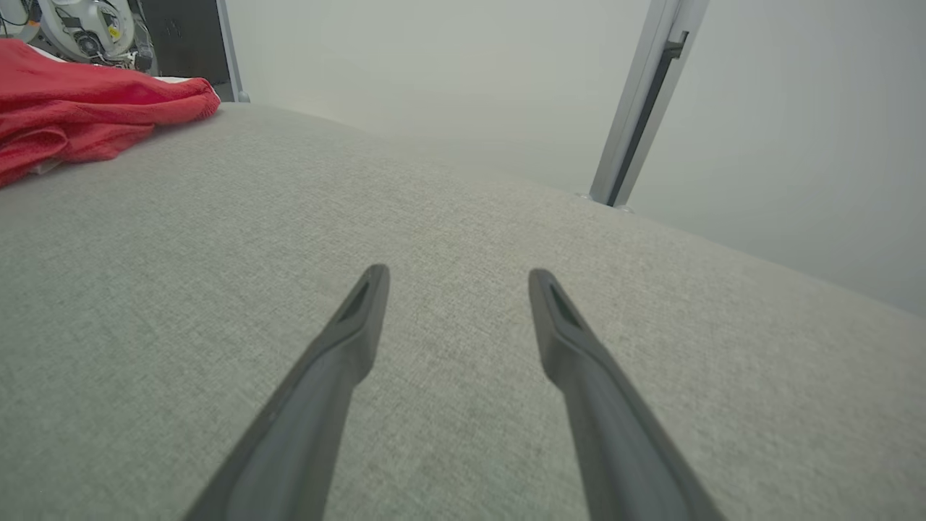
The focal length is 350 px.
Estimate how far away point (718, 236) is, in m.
0.544
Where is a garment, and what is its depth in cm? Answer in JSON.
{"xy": [79, 116], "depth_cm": 26.5}
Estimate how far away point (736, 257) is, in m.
0.263
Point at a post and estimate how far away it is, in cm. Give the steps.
Location: (636, 108)
Opposite edges: (623, 90), (668, 106)
Apparent size = √((668 − 623)² + (106 − 90)²) = 48 px
True size ≈ 6.9 cm
Depth = focal length × true size / apparent size = 350 × 6.9 / 48 = 50.3 cm
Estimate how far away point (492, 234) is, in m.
0.234
